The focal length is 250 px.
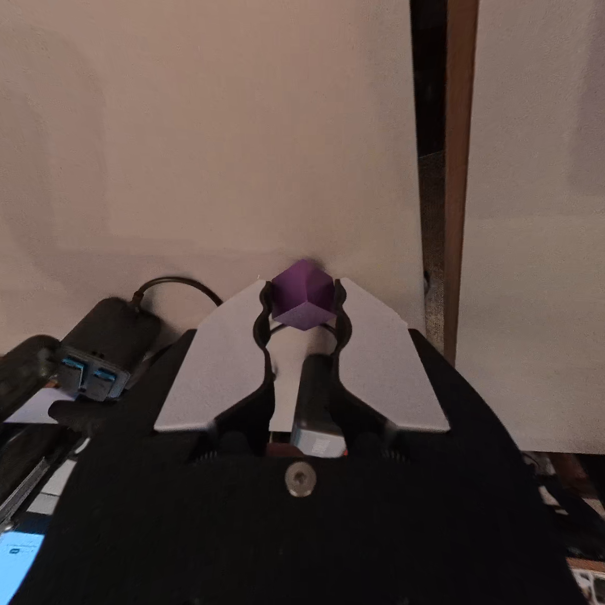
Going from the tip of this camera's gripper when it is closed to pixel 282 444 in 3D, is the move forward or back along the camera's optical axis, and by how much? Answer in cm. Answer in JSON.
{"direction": "forward", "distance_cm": 13.8}

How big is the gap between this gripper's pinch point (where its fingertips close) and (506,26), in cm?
11.3

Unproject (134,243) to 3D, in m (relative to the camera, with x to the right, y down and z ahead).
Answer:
(-0.100, -0.035, 0.151)

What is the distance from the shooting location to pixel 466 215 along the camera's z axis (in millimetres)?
107

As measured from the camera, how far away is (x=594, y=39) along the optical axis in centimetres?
6.9

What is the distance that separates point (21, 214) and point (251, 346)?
0.17 m

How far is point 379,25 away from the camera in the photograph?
0.07 m

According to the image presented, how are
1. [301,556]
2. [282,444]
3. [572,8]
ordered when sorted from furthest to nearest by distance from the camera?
1. [282,444]
2. [572,8]
3. [301,556]

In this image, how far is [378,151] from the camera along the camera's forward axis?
0.323 feet

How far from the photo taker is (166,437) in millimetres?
60

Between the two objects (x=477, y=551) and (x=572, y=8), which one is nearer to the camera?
(x=477, y=551)

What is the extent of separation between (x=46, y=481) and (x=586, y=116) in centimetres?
146.3

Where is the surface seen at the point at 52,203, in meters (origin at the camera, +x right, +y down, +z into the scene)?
(-0.137, -0.054, 0.140)

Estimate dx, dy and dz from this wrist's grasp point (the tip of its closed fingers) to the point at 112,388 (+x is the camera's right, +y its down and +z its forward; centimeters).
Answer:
(-14.1, 7.4, 4.6)

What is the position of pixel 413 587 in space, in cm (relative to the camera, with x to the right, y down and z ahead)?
(1.6, 4.2, 3.7)

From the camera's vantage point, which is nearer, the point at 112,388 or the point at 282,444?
the point at 112,388

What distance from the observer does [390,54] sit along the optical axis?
79 millimetres

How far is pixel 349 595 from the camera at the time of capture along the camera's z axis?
3.7 centimetres

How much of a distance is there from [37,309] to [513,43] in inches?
13.15

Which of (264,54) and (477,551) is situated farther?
(264,54)

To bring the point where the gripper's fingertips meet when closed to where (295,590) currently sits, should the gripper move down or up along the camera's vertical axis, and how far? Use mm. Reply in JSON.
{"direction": "down", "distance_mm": 52}

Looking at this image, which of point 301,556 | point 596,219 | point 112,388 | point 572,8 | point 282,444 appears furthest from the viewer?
point 282,444

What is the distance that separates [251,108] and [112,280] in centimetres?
15.2

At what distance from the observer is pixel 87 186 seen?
129 mm

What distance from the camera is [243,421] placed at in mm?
68

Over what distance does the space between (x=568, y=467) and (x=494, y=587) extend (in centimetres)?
265.8

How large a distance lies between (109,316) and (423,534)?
21.2 centimetres
